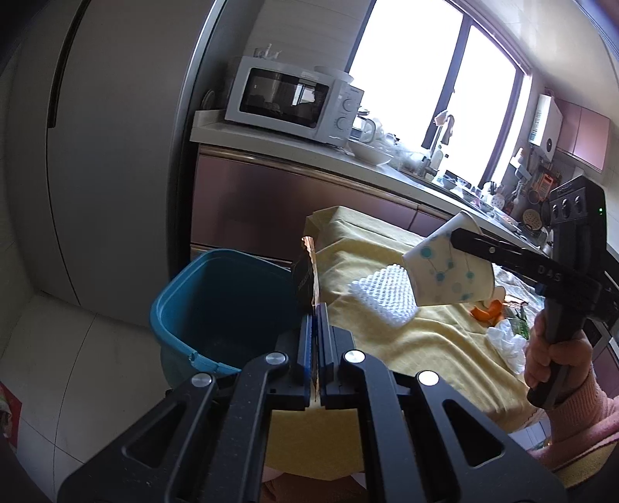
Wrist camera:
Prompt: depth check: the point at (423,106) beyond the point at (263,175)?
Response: Yes

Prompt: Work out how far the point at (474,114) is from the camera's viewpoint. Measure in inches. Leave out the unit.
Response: 48.8

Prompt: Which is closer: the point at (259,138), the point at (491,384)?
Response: point at (491,384)

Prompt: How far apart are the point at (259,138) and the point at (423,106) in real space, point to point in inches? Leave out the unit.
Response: 47.6

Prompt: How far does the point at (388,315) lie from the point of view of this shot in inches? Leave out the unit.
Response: 10.4

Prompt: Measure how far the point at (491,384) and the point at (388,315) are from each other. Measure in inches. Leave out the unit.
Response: 7.0

